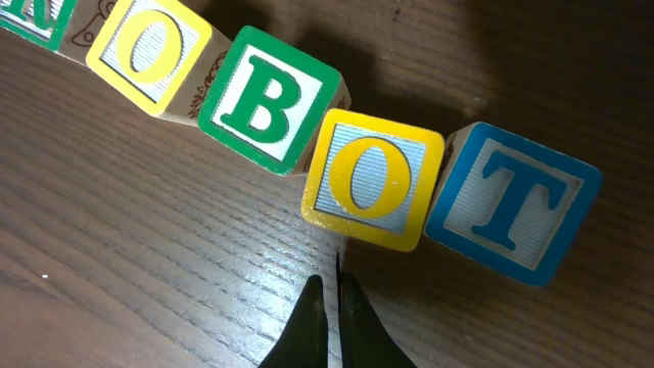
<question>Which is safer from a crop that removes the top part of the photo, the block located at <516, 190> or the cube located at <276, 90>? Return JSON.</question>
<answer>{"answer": "the block"}</answer>
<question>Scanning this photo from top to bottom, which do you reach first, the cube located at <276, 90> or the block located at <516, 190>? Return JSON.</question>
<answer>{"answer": "the cube"}</answer>
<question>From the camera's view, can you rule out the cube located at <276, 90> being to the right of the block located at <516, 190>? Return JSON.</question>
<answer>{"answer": "yes"}</answer>
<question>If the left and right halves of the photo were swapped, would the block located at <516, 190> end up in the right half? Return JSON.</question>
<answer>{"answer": "no"}</answer>
